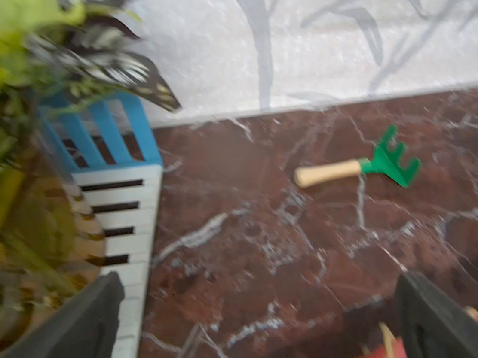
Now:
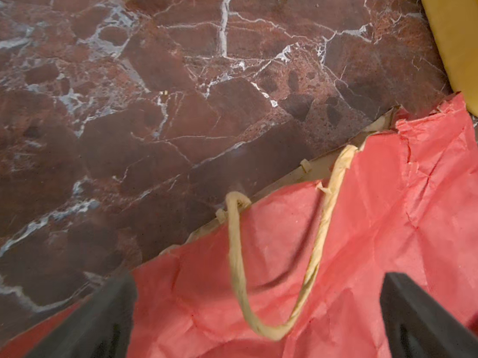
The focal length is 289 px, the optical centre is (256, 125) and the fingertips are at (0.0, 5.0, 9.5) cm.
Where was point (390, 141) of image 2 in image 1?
out of view
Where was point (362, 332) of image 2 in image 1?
out of view
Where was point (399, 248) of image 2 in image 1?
out of view
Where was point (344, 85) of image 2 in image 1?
[465, 259]
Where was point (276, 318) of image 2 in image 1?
out of view
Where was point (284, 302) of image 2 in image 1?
out of view
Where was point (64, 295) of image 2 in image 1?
out of view
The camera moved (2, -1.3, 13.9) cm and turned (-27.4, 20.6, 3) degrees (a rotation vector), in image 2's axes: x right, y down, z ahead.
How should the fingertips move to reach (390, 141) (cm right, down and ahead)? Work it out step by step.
In image 1: out of view, so can't triangulate
Depth ≈ 18.8 cm
Right of the camera = (x − centre x) × depth / focal length = (390 − 256) × 18.8 / 289 = 8.7 cm
Down from the camera = (y − centre y) × depth / focal length = (141 − 125) × 18.8 / 289 = 1.0 cm
Offset = (right, down, depth) − fingertips = (8.7, 1.0, 18.8) − (0.0, 5.0, 9.5) = (8.7, -4.0, 9.3) cm
Between the fingers? no
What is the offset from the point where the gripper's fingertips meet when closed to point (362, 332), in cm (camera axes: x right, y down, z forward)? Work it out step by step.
In image 1: out of view, so can't triangulate
Depth ≈ 17.5 cm
Right of the camera ≈ 6.4 cm
Down from the camera ≈ 11.8 cm
Offset = (right, down, depth) − fingertips = (6.4, 11.8, 17.5) − (0.0, 5.0, 9.5) = (6.4, 6.8, 8.0) cm
Between the fingers? no
